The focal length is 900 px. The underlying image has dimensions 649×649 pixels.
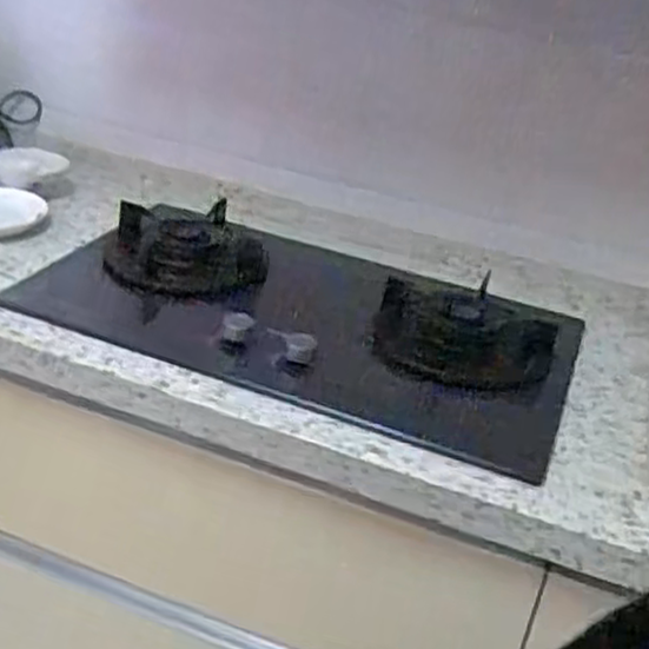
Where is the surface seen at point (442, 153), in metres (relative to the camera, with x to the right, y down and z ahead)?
(0.201, -0.292, 1.530)

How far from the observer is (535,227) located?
1.462 m

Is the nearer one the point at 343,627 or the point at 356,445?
the point at 356,445

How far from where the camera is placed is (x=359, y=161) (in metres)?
1.549

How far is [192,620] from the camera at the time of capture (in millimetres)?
1265

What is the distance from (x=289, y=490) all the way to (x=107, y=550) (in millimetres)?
327

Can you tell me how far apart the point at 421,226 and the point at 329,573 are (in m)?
0.637

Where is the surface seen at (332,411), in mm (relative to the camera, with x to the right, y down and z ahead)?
(10, 104, 1076)

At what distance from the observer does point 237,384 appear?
110.6 centimetres

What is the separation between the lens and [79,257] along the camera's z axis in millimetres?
1325

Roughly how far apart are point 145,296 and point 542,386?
0.565 meters

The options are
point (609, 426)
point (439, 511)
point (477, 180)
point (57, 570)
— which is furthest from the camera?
point (477, 180)

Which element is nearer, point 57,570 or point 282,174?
point 57,570

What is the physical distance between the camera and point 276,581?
3.897 ft

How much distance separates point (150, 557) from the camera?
1.251 m

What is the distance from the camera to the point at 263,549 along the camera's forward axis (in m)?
1.174

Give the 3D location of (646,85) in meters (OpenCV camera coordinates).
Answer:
(0.451, -0.336, 1.257)

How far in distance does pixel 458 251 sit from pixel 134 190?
0.574m

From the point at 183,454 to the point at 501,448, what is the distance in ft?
1.365

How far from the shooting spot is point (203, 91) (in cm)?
161.3

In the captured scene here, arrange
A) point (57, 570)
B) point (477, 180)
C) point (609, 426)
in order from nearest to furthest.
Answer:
point (609, 426)
point (57, 570)
point (477, 180)

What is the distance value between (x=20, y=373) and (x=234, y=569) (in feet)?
1.254
